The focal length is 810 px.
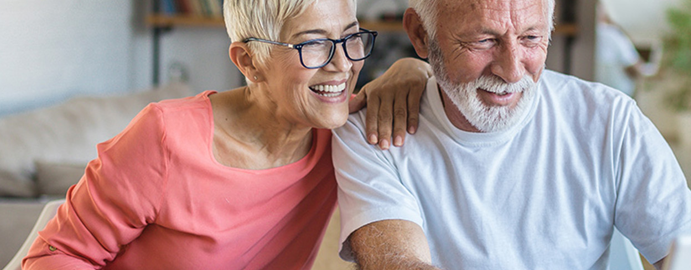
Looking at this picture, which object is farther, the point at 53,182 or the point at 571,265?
the point at 53,182

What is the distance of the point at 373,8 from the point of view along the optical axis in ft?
16.8

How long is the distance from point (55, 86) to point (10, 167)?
3.93 feet

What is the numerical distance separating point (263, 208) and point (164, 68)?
13.1 ft

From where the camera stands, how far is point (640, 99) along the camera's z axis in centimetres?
419

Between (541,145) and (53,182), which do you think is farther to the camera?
(53,182)

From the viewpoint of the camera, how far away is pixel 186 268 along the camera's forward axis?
56.1 inches

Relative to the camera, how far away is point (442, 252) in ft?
4.79

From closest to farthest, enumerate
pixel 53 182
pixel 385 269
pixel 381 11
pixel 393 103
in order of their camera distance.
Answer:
pixel 385 269, pixel 393 103, pixel 53 182, pixel 381 11

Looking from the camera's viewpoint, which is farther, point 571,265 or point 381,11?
point 381,11

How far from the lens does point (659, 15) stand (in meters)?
4.07

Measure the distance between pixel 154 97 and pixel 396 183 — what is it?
2841 mm

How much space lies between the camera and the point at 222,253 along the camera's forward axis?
143 cm

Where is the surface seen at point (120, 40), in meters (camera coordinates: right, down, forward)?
(-1.33, -0.56, 4.78)

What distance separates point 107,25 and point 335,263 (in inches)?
113

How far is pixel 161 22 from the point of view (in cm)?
484

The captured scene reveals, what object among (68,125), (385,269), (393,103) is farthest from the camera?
(68,125)

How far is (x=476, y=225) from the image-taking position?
4.70ft

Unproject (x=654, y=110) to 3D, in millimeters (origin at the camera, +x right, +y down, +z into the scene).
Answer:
(1583, -126, 4147)

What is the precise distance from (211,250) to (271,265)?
5.2 inches

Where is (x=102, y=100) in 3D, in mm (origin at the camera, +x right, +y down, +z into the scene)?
(-1075, -153, 3567)

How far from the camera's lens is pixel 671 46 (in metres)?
4.03

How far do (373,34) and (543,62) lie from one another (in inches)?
11.9
